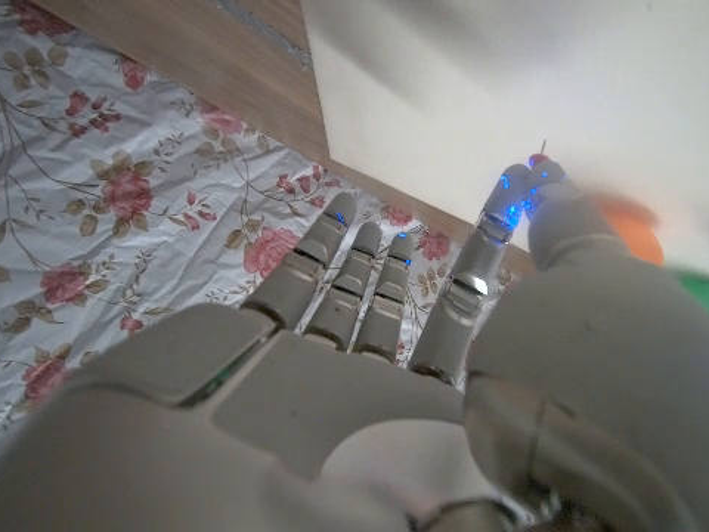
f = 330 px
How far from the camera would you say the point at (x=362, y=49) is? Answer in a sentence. The depth at the point at (x=362, y=49) is 0.193 m.
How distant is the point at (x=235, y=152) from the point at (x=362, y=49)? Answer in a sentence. Measured in 3D, the distance from the point at (x=362, y=49) to the point at (x=235, y=152) is 0.341 m.
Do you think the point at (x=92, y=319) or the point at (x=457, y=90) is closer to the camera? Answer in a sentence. Measured from the camera, the closer of the point at (x=92, y=319) and the point at (x=457, y=90) is the point at (x=457, y=90).
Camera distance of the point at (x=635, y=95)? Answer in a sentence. From the viewpoint of this photo, the point at (x=635, y=95) is 0.129 m away.
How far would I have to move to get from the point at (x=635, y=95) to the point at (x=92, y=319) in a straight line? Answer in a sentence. Going straight from the point at (x=635, y=95) to the point at (x=92, y=319) covers 0.573 m.
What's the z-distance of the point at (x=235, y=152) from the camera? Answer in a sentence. By my estimate, the point at (x=235, y=152) is 0.489 m from the camera.
